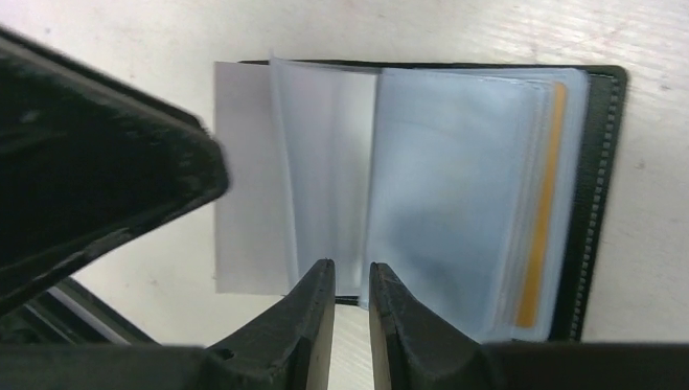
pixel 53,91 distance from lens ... 7.4 centimeters
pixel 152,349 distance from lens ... 3.3 centimeters
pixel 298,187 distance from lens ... 19.8 centimeters
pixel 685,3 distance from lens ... 13.6 centimeters
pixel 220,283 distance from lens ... 22.7 centimeters
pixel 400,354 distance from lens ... 7.3 centimeters
